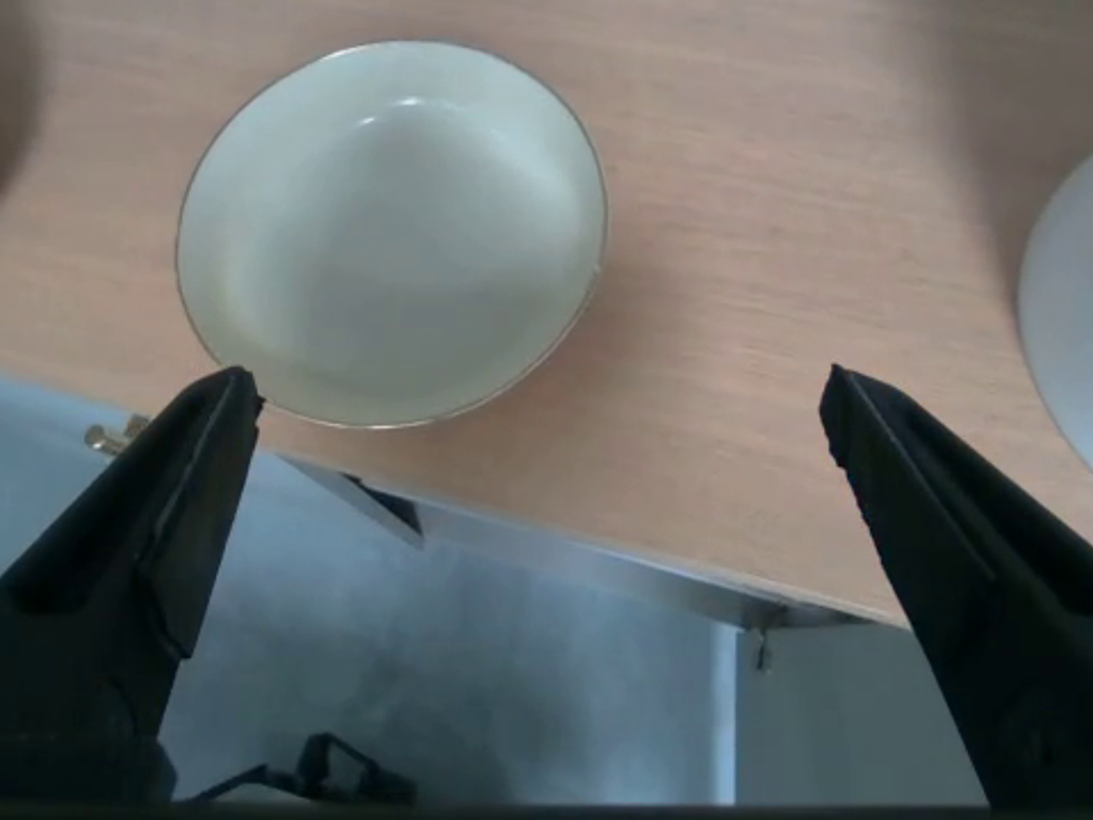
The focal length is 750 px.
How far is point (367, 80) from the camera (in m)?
0.257
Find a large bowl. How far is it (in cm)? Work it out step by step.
Pixel: (317, 212)
Edges: (181, 234), (604, 234)
Apparent span = 604 - 181 = 423 px
Physical span ≈ 13.4 cm
Depth = focal length · physical span / apparent span = 750 · 13.4 / 423 = 23.8 cm
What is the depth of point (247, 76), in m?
0.264
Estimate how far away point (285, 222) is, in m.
0.254
